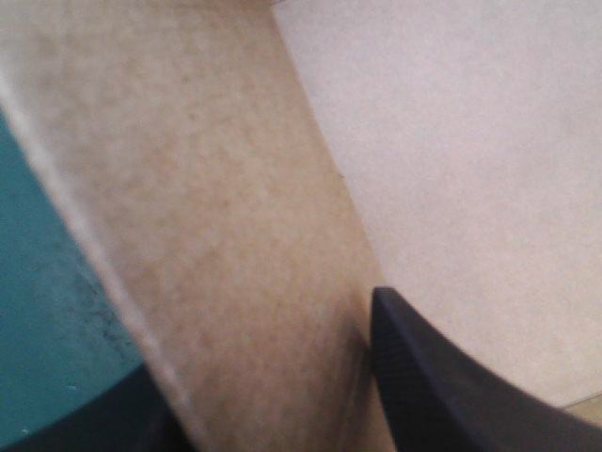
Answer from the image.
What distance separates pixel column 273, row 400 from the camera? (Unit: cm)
7.9 cm
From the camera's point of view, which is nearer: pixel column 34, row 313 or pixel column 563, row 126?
Pixel column 563, row 126
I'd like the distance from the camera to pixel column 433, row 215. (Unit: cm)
16.9 cm
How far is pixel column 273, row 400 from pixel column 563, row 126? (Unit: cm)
13.7 cm
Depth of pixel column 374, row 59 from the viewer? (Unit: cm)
15.7 cm
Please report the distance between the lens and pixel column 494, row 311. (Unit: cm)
17.8 cm
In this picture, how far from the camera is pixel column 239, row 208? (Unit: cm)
8.9 cm
